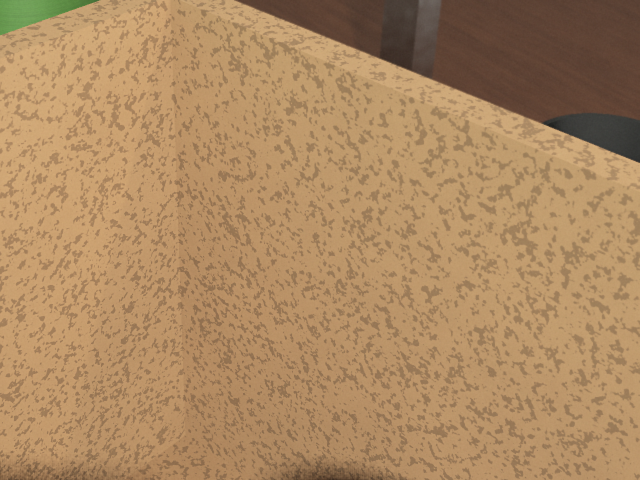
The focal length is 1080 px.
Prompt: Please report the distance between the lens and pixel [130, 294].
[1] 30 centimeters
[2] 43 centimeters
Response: 2

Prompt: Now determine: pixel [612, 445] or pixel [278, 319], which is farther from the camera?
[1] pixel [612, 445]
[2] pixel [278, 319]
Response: 2

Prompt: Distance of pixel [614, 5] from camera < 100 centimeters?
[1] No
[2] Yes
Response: 1

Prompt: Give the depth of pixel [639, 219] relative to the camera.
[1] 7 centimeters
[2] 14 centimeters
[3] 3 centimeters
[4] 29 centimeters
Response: 4

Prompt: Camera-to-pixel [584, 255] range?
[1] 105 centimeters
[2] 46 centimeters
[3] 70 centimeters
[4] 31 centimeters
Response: 4

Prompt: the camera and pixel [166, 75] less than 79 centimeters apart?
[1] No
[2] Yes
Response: 2

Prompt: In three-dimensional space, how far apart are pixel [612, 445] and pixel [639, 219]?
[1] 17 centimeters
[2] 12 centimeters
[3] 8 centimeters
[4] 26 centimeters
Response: 3

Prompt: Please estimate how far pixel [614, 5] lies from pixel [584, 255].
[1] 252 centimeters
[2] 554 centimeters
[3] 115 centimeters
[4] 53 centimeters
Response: 1

